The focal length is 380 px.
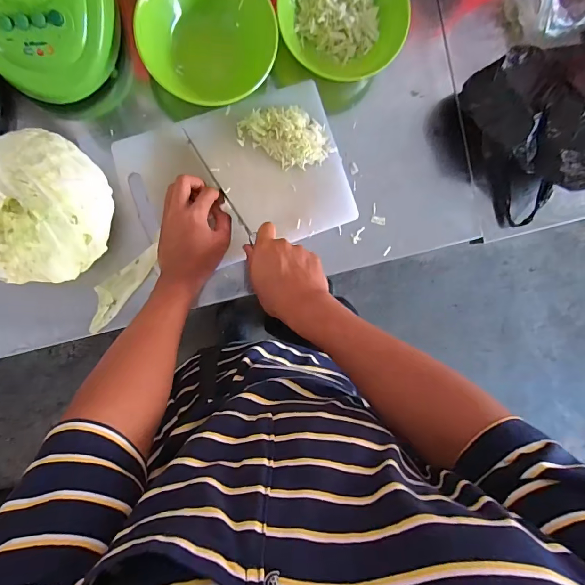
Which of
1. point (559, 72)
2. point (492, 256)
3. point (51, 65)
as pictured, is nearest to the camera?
point (51, 65)

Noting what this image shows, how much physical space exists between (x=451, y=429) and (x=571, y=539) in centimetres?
11.0

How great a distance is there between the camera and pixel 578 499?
26.9 cm

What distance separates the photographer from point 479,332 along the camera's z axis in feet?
4.825

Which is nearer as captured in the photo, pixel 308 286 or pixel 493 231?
pixel 308 286

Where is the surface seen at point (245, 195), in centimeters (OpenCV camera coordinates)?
(-6.9, -13.7, 53.3)

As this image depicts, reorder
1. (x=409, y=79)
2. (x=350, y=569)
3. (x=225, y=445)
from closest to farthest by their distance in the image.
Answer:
(x=350, y=569) < (x=225, y=445) < (x=409, y=79)

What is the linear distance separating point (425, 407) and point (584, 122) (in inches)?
16.78

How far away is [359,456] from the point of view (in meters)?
0.297

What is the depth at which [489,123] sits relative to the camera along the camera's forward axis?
52.5 centimetres

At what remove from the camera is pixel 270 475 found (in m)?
0.272

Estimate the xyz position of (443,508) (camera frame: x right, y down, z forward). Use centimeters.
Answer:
(9.4, 13.6, 24.3)

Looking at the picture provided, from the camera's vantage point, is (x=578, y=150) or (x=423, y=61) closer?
(x=578, y=150)

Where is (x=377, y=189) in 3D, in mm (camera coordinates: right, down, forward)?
(125, -153, 576)

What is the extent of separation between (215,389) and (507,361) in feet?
4.679

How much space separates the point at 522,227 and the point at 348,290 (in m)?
0.774

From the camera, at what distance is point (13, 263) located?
38.8 cm

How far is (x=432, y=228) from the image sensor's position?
1.954 ft

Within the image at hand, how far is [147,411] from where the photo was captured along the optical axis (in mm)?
348

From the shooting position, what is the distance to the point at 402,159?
58.5 cm

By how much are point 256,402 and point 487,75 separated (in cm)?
51.0

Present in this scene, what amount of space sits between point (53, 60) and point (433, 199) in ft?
1.760

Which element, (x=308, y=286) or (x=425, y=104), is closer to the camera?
(x=308, y=286)
